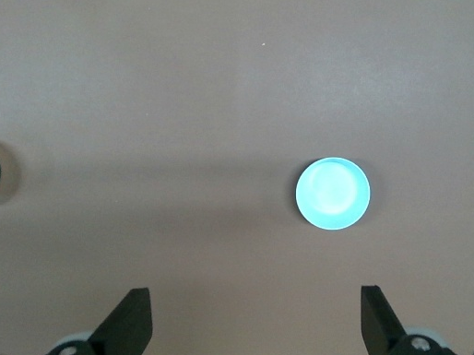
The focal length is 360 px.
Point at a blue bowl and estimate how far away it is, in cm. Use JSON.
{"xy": [334, 186], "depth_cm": 61.4}
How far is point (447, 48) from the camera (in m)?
0.59
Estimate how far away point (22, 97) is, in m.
0.63
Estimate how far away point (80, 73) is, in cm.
62.0
